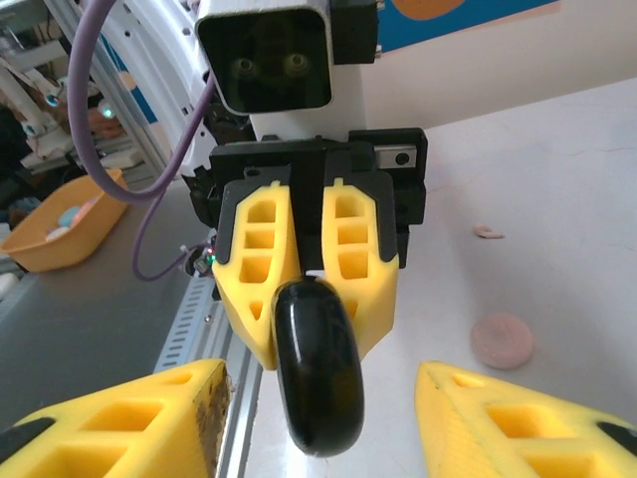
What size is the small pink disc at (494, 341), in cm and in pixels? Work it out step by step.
Real size ≈ 4.8 cm
Opposite edges: (471, 341), (532, 341)
Size in pixels = 532 − 471 = 61 px
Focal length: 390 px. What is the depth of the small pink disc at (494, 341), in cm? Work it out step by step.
Depth = focal length × real size ÷ size in pixels = 390 × 4.8 ÷ 61 = 30.7 cm
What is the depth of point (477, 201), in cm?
49.9
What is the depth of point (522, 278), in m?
0.387
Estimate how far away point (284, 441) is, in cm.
33.3
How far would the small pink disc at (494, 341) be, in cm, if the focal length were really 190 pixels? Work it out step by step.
Depth = focal length × real size ÷ size in pixels = 190 × 4.8 ÷ 61 = 15.0 cm
